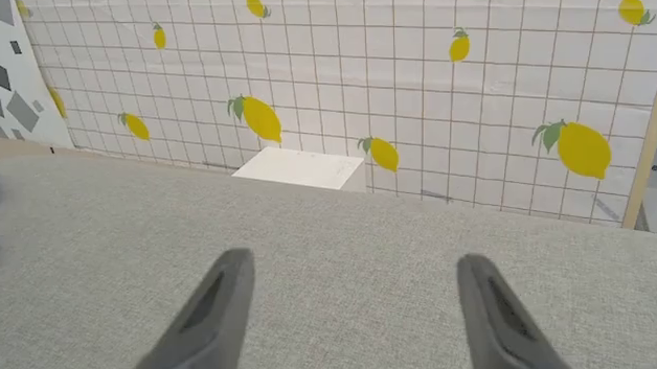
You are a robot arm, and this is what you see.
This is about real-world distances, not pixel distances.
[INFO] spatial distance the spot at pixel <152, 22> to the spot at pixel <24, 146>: 64 centimetres
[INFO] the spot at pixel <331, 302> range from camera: 30 centimetres
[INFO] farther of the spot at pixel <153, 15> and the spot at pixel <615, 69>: The spot at pixel <153, 15>
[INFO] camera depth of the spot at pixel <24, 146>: 141 centimetres
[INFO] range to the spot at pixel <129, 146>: 125 centimetres
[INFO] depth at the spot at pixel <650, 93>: 73 centimetres
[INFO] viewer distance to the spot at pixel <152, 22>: 104 centimetres
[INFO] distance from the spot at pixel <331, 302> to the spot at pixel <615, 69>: 64 centimetres
